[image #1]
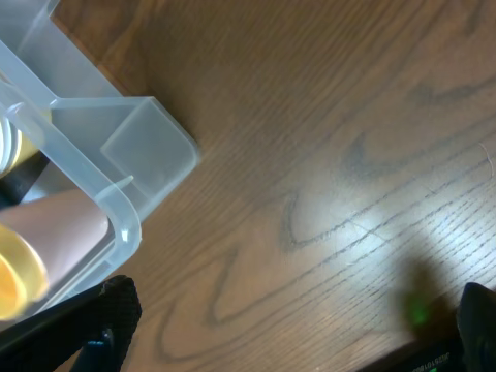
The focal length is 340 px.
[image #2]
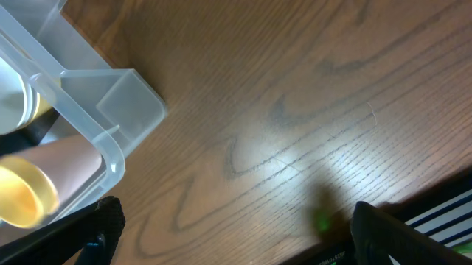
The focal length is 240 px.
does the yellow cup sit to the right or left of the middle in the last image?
left

